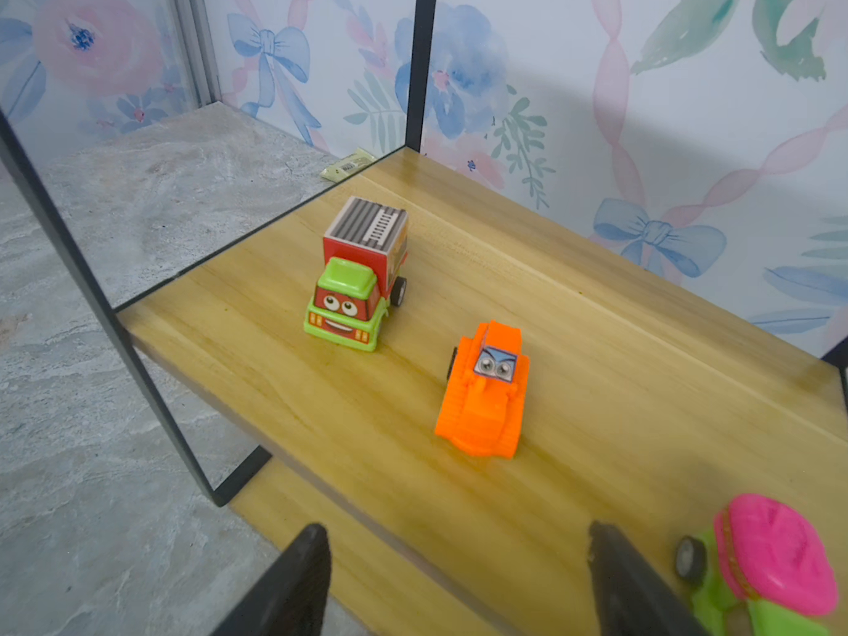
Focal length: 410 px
L/R offset to the orange car at (481, 414) ... right: 9 millimetres
fingertip plane to the orange car at (481, 414) ... 48 millimetres
